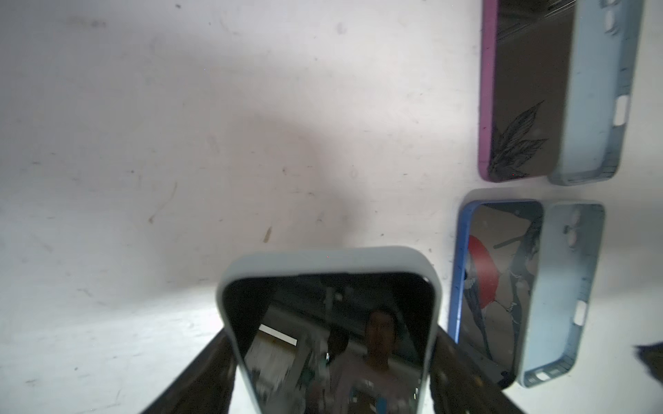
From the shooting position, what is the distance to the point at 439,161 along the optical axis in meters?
0.147

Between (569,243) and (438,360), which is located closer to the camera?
(438,360)

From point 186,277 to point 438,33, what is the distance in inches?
7.21

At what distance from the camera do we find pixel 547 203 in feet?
0.602

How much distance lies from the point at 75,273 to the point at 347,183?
0.127 meters

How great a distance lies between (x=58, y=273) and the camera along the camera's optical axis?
0.315 feet

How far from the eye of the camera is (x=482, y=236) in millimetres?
158

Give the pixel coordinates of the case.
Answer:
[322,260]

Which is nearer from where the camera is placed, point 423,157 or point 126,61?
point 126,61

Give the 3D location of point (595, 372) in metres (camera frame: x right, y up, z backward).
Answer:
(0.285, -0.172, -0.250)

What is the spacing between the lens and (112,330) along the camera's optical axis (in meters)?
0.105

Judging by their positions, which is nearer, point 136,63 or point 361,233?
point 136,63

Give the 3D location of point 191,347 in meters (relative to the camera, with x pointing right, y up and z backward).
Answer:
(-0.070, -0.068, -0.117)

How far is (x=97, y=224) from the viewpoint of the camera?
98mm

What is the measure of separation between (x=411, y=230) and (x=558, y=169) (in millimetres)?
135

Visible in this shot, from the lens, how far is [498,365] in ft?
0.605

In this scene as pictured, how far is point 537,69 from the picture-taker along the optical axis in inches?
6.04

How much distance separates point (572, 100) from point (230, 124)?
24.4 cm
